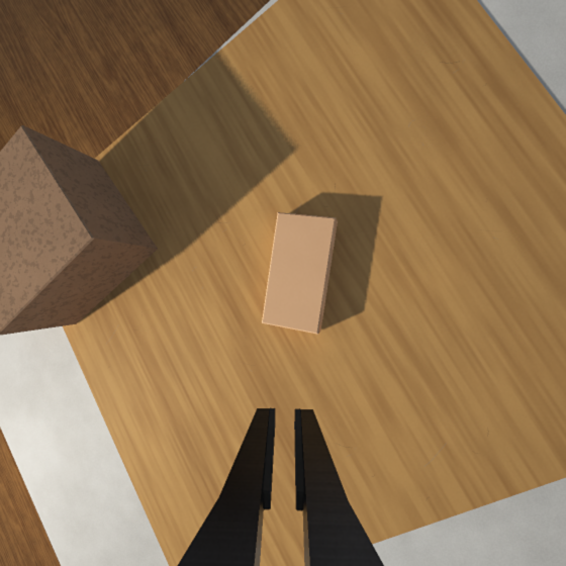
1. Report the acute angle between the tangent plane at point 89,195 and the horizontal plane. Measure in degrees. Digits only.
90
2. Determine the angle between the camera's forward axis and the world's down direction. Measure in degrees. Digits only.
15
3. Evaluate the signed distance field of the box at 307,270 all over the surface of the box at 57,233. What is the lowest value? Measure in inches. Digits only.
4
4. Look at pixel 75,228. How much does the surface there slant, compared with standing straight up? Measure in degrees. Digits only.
90
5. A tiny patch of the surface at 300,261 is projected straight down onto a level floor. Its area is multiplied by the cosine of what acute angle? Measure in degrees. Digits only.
0
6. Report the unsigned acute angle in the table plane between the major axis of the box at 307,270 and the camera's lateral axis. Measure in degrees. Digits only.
81
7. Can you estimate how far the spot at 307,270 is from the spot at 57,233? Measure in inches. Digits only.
6
